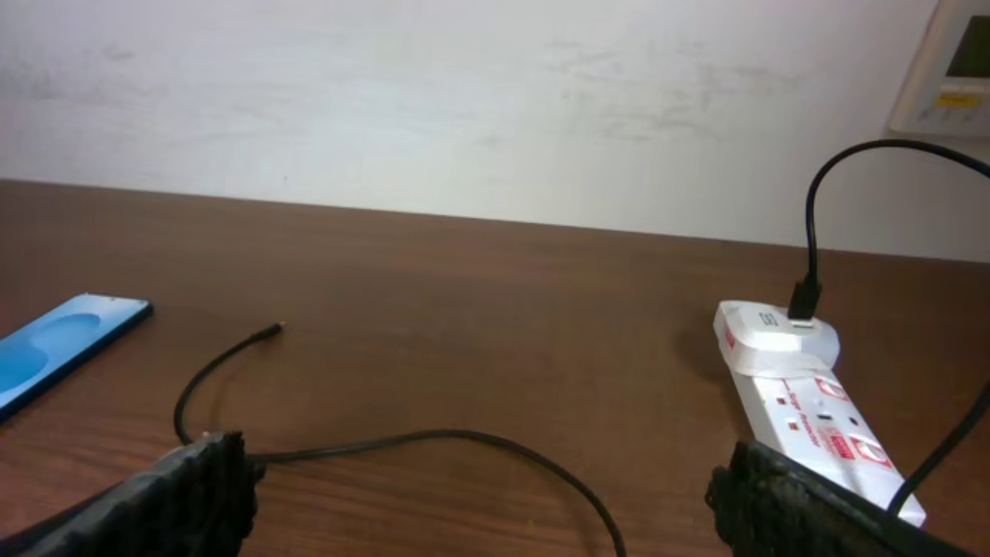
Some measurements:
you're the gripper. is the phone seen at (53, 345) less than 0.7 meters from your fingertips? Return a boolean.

True

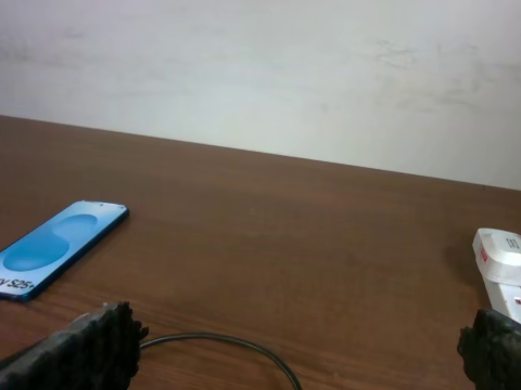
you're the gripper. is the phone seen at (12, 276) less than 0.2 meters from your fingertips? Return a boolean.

False

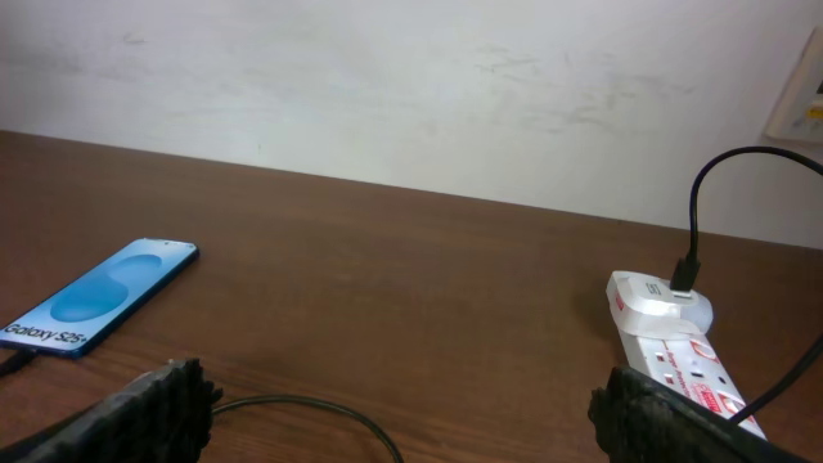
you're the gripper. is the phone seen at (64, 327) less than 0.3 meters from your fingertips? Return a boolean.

False

